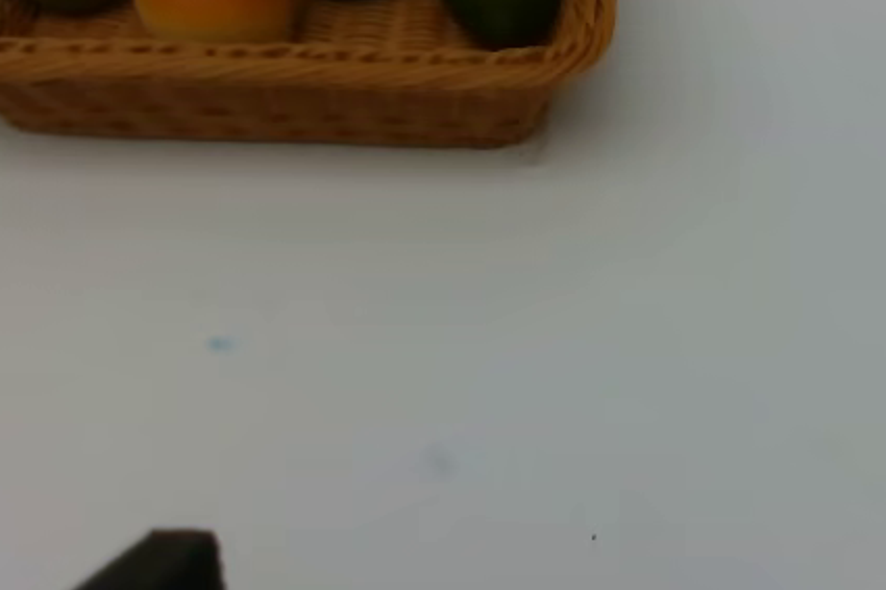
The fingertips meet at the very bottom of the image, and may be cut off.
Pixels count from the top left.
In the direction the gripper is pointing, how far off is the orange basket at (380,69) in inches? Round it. 15
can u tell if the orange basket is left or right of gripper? left
